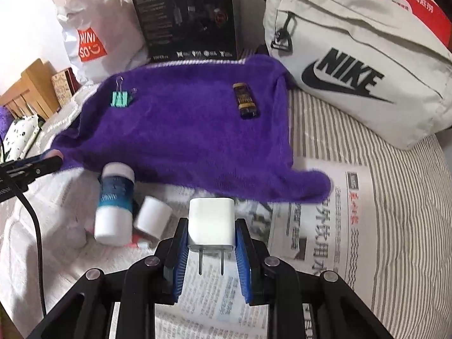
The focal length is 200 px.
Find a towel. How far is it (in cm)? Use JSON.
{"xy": [192, 135], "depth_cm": 24.3}
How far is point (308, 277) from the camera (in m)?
0.07
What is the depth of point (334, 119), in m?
0.24
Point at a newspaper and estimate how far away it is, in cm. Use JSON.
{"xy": [352, 243], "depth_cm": 14.4}
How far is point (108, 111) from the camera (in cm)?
31.3
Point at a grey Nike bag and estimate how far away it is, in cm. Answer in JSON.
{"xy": [361, 63], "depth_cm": 16.6}
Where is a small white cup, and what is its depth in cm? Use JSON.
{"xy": [152, 219], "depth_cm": 16.7}
